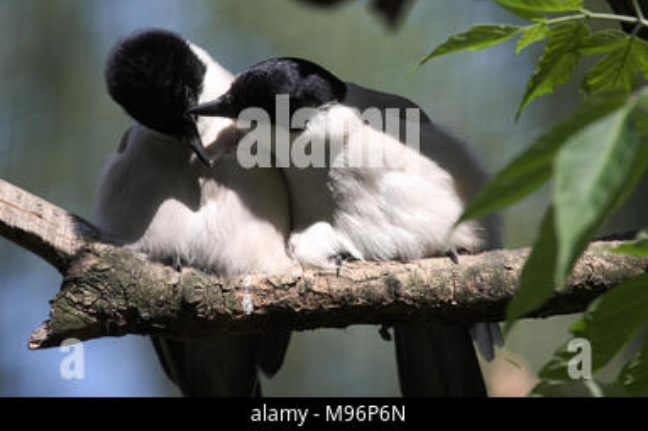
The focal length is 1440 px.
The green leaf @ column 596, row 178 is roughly 0.030 m across.
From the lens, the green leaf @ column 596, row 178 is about 0.531 m away.
